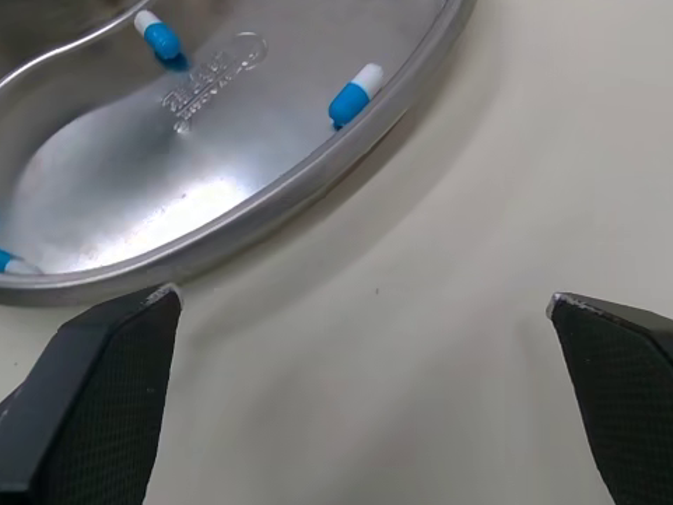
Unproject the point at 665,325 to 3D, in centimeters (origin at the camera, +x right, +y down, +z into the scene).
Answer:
(4.6, 1.0, 7.6)

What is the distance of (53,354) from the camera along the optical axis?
0.066 m

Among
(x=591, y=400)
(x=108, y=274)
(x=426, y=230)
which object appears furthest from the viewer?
(x=426, y=230)

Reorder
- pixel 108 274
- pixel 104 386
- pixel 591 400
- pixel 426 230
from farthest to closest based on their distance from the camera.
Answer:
pixel 426 230, pixel 108 274, pixel 591 400, pixel 104 386

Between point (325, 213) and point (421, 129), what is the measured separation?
38 millimetres

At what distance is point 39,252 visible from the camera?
0.145m

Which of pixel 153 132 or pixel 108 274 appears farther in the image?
pixel 153 132

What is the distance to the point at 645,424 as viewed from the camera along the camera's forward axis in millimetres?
73

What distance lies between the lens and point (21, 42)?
16.5cm

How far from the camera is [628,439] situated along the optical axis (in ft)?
0.251

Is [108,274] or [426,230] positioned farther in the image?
[426,230]

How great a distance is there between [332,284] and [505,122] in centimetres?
6.7

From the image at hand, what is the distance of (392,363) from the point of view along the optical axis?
0.122m

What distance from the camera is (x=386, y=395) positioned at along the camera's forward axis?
118 millimetres

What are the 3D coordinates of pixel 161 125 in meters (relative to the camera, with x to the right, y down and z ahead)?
(-0.052, -0.038, 0.162)

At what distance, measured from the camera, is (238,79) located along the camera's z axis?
167 mm

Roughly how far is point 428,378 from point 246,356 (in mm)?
42

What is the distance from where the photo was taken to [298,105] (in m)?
0.160

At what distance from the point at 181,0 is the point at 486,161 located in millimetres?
113

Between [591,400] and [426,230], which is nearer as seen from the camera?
[591,400]

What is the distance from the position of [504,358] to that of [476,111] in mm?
73

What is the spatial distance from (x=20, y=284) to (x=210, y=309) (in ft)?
0.138

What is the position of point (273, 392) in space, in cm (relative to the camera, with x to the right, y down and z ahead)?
(-1.4, 3.1, 12.1)
